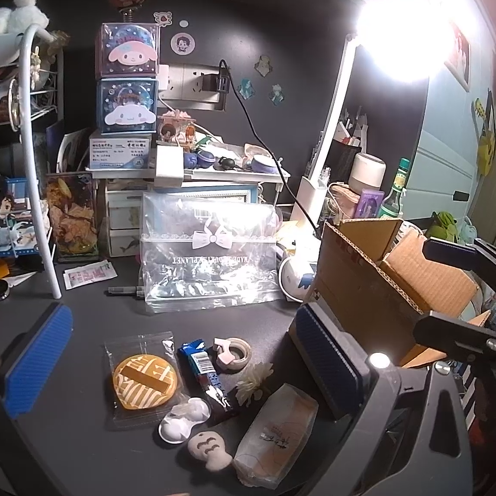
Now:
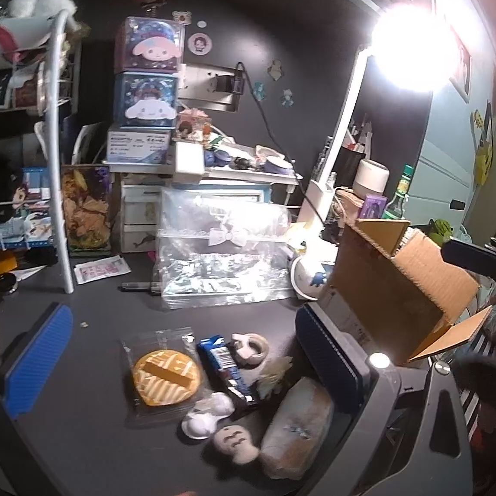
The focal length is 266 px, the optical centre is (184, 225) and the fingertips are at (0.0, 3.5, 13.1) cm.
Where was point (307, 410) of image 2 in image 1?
[287, 419]
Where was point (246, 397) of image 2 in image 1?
[223, 403]
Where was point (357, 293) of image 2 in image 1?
[340, 298]
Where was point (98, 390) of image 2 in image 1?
[81, 392]
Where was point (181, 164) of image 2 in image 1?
[160, 168]
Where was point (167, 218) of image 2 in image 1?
[150, 222]
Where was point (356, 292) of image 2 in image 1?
[339, 297]
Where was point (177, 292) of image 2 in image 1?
[161, 296]
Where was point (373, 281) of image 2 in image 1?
[357, 285]
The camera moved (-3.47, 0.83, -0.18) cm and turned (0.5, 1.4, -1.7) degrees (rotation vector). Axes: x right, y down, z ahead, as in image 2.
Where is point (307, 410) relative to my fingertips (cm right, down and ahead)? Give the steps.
In image 1: (287, 419)
Lens distortion: too large to triangulate
Depth ≈ 20.2 cm
Right of the camera ≈ 12.8 cm
Down from the camera ≈ 19.1 cm
Offset = (right, down, depth) - fingertips = (12.8, 19.1, 20.2) - (0.0, 3.5, 13.1) = (12.8, 15.6, 7.1) cm
Would closing now pinch that exact spot? no
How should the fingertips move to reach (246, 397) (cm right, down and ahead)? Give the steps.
In image 1: (223, 403)
Lens distortion: too large to triangulate
Depth ≈ 23.0 cm
Right of the camera ≈ 6.5 cm
Down from the camera ≈ 18.0 cm
Offset = (right, down, depth) - fingertips = (6.5, 18.0, 23.0) - (0.0, 3.5, 13.1) = (6.5, 14.5, 9.9) cm
Would closing now pinch that exact spot? no
